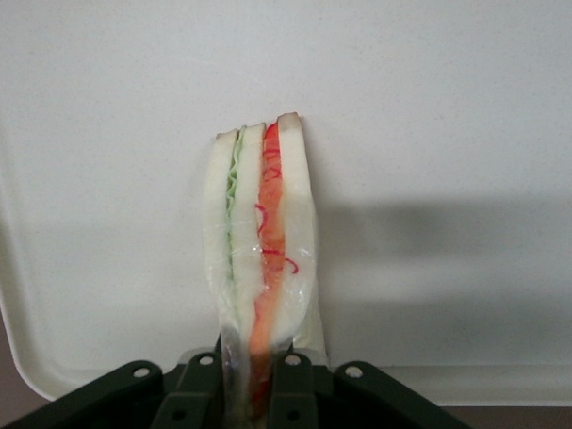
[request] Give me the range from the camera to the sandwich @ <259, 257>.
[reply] I'd say 15 centimetres.
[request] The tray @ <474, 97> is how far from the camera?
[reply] 18 centimetres or so.
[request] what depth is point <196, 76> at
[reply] I'd estimate 20 centimetres.
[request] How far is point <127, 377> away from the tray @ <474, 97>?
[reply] They're about 19 centimetres apart.
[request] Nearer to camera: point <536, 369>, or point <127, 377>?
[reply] Pretty sure it's point <127, 377>.
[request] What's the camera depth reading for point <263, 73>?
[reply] The depth is 19 centimetres.
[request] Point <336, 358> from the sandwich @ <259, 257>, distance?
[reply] Roughly 11 centimetres.
